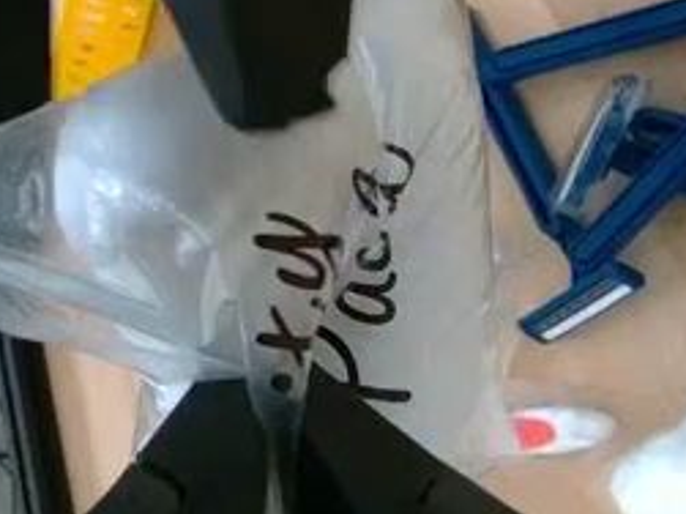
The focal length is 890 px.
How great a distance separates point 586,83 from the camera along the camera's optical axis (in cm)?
27.7

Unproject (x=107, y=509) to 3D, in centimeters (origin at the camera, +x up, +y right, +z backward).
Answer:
(-1.9, -1.8, -6.6)

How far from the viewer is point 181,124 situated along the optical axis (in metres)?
0.101

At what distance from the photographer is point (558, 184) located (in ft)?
0.880

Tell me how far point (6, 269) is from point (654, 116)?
201mm

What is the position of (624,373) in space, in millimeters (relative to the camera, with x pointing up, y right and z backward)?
(-32, 76, -264)

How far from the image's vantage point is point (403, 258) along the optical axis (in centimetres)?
11.7

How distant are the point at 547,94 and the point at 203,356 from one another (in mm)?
209

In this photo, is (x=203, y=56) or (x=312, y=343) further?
(x=312, y=343)

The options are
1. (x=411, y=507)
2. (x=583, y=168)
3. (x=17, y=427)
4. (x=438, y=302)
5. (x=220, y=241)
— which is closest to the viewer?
(x=411, y=507)

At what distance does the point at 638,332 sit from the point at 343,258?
174 mm

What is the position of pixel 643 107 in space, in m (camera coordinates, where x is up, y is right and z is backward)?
(0.041, 0.080, -0.258)

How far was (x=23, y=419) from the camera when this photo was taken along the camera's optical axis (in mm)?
424

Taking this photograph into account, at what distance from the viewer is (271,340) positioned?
3.92 inches

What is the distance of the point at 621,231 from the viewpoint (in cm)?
25.0

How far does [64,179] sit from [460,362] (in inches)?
2.38

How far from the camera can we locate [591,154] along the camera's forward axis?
25.9cm

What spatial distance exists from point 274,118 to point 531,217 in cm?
21.8

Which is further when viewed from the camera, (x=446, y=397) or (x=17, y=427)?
(x=17, y=427)

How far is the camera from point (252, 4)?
0.072m

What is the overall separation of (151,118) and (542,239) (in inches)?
7.80

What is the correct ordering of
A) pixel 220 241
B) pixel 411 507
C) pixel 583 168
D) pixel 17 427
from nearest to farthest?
pixel 411 507
pixel 220 241
pixel 583 168
pixel 17 427

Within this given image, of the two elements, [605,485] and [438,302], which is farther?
[605,485]
